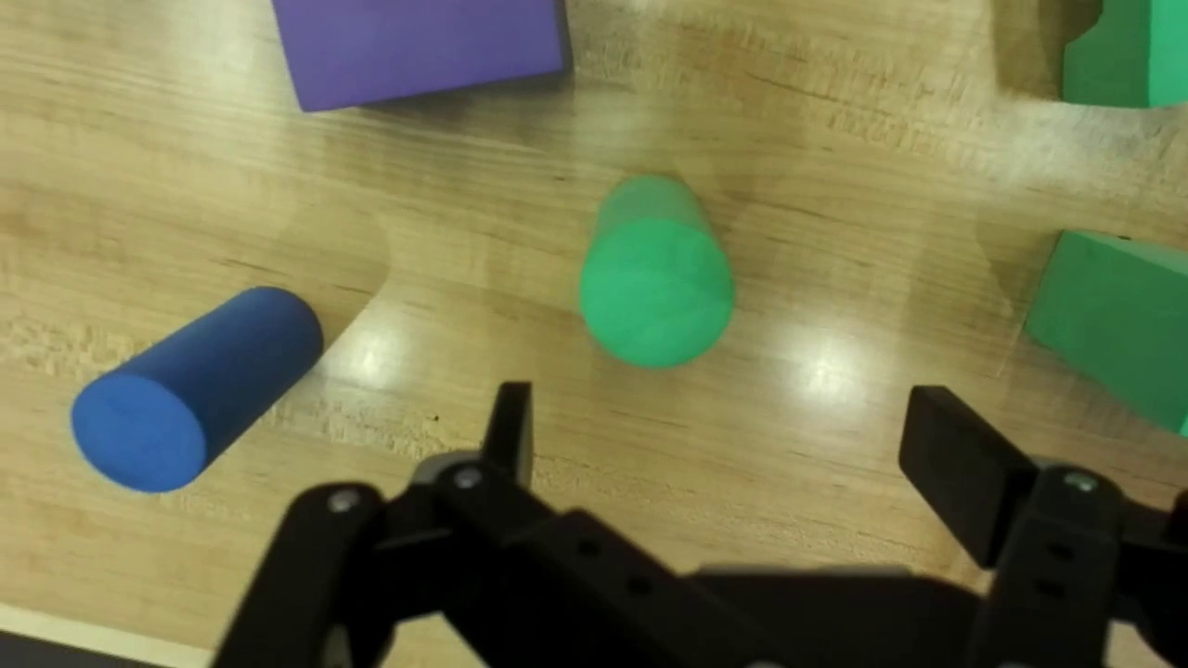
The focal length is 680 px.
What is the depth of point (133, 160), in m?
0.242
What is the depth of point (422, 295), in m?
0.254
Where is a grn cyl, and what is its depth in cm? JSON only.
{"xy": [658, 289], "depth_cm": 16.4}
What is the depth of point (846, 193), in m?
0.230
